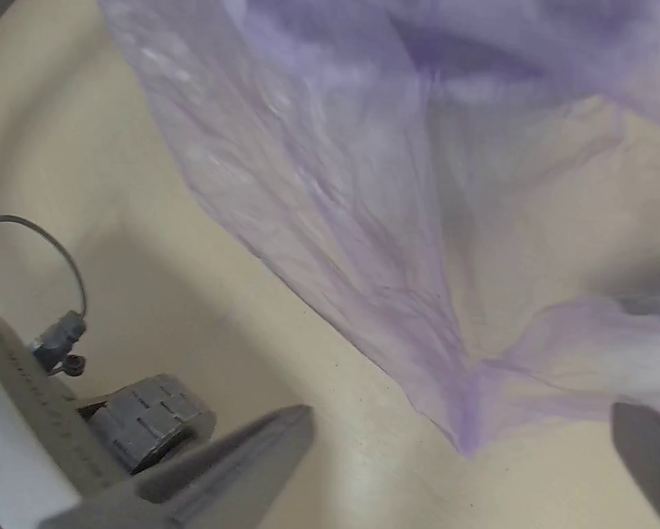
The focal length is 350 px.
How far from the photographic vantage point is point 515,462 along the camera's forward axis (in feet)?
0.934

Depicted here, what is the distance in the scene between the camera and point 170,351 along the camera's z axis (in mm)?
377

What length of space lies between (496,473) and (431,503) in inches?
2.70

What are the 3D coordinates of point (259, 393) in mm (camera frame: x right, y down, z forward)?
(-72, 123, 349)

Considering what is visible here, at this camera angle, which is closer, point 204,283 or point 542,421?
point 542,421

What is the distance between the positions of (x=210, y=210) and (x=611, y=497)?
0.517 metres

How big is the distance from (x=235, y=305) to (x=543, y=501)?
36.2 cm

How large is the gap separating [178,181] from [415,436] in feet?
1.197

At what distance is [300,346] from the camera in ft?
1.139

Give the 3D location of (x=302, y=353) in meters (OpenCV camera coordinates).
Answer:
(-0.027, 0.084, 0.346)

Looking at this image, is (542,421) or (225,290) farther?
(225,290)

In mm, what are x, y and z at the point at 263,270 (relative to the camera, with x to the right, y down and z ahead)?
(-66, 6, 365)

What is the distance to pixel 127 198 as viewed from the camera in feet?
1.381

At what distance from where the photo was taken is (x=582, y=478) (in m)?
0.265

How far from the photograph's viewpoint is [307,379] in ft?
1.120

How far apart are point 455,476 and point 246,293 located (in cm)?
26.7

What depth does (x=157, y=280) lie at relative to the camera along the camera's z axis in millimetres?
394

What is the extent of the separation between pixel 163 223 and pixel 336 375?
250 millimetres

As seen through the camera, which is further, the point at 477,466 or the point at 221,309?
the point at 221,309

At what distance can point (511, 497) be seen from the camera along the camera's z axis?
28.1 centimetres

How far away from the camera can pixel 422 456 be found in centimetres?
30.7
